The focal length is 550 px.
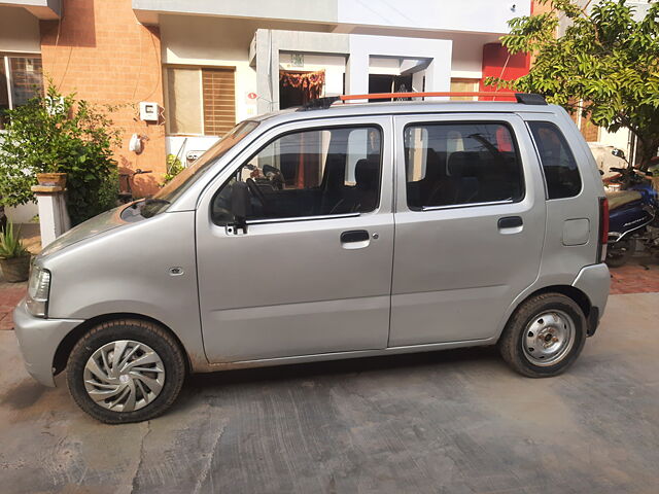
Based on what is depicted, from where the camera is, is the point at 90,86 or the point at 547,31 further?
the point at 90,86

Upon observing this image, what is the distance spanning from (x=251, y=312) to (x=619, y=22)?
599cm

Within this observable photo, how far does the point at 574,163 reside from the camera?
401 centimetres

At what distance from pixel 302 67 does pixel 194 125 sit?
2919 millimetres

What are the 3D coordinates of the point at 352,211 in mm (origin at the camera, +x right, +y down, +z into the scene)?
(155, -238, 3688)

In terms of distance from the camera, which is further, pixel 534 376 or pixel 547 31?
pixel 547 31

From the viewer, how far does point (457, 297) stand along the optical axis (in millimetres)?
3877

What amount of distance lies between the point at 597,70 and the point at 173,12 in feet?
23.0

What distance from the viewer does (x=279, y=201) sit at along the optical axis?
3.63m

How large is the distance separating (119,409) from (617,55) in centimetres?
670

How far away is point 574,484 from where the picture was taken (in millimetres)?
2982

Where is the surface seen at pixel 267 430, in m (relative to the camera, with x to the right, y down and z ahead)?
(-0.40, 1.18, 3.53)

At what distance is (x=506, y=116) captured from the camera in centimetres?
398

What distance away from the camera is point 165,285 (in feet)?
11.2

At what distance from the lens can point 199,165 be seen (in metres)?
3.93

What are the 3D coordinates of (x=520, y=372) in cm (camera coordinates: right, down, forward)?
(146, 96, 421)

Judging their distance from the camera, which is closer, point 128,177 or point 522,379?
point 522,379

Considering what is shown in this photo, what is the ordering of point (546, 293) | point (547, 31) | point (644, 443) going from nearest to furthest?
point (644, 443), point (546, 293), point (547, 31)

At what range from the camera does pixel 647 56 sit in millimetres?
6574

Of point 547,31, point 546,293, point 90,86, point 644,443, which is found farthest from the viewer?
point 90,86

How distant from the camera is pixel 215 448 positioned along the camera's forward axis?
10.9 ft

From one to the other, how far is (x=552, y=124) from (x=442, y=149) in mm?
878

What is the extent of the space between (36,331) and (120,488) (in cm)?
110
